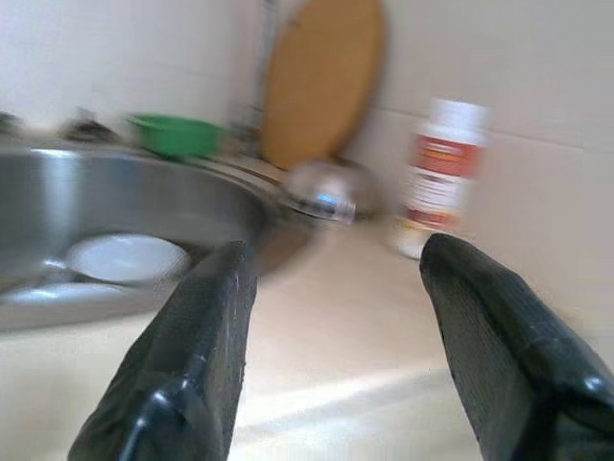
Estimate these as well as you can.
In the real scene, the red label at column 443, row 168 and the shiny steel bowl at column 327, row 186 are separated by 13.9 centimetres, point to point.
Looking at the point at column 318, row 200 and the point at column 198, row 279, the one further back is the point at column 318, row 200.
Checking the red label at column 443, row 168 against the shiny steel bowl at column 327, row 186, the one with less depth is the red label.
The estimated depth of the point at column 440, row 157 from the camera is 32.2 centimetres.
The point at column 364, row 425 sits 20.0 centimetres from the camera.
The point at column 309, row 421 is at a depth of 17.9 centimetres.
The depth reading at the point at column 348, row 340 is 21.3 centimetres.
